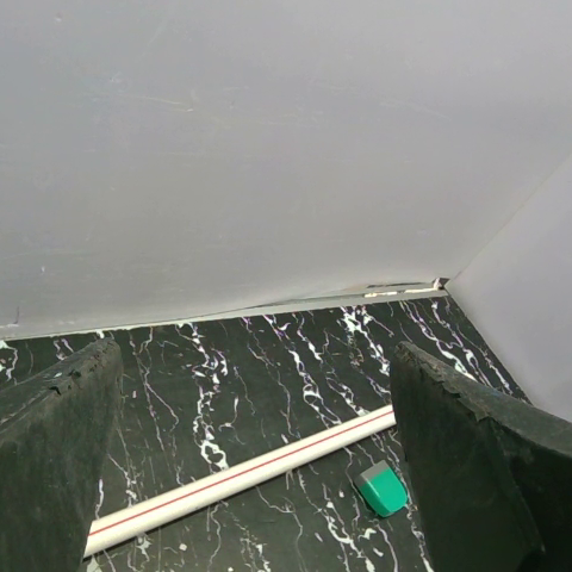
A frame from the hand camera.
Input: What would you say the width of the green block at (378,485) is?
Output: about 4.4 centimetres
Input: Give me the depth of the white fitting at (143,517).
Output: about 45.4 centimetres
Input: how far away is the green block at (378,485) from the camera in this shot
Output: about 56.8 centimetres
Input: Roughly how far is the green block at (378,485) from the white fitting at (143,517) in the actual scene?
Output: about 26.0 centimetres
